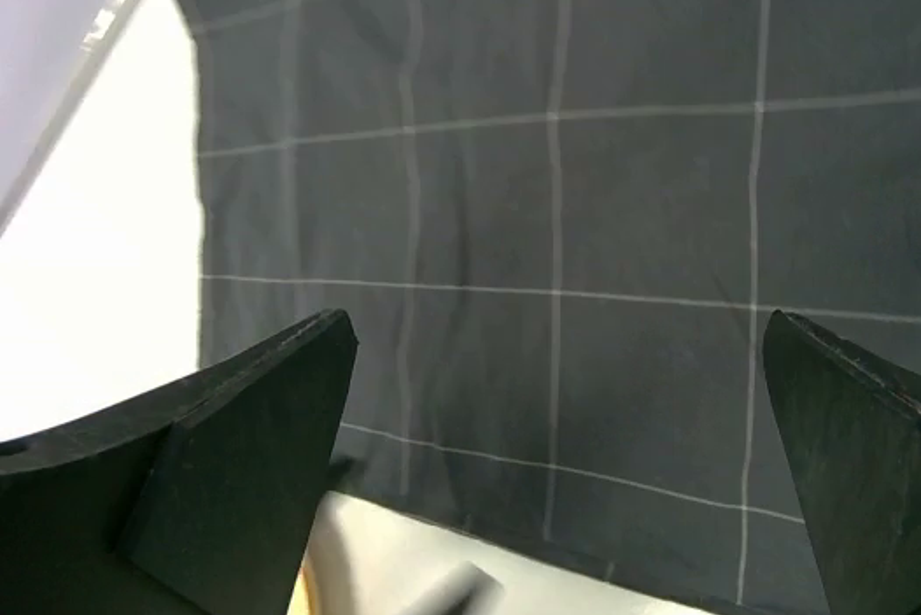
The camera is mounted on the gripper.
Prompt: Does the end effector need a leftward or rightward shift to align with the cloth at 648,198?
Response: Hmm, right.

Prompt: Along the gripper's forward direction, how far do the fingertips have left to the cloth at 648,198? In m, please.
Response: 0.141 m.

